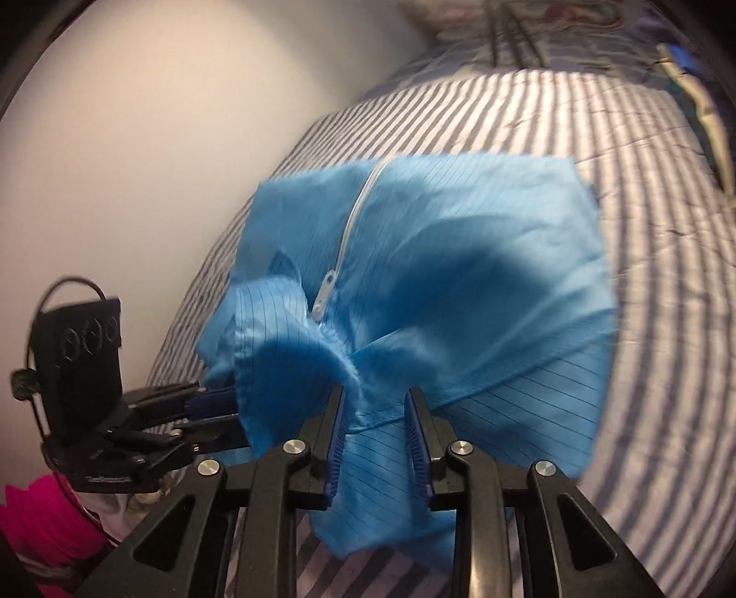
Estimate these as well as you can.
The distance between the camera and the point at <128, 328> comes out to 14.3in.
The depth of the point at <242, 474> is 2.7in.
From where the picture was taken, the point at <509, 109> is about 8.5in away.
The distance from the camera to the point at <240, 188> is 17.2in.
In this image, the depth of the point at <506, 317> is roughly 4.9in.
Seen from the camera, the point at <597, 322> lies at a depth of 4.0in.
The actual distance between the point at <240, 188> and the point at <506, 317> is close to 19.4in.
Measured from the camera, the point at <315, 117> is 18.6in away.
